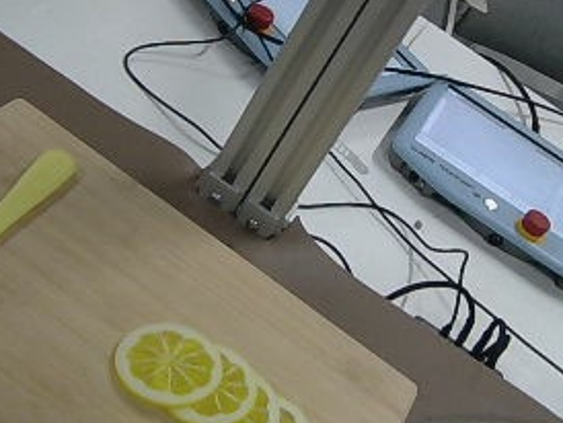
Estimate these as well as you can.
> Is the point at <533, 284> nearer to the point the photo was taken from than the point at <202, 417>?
No.
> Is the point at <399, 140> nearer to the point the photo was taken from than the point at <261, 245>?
No.
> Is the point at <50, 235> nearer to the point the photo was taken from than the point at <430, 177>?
Yes.
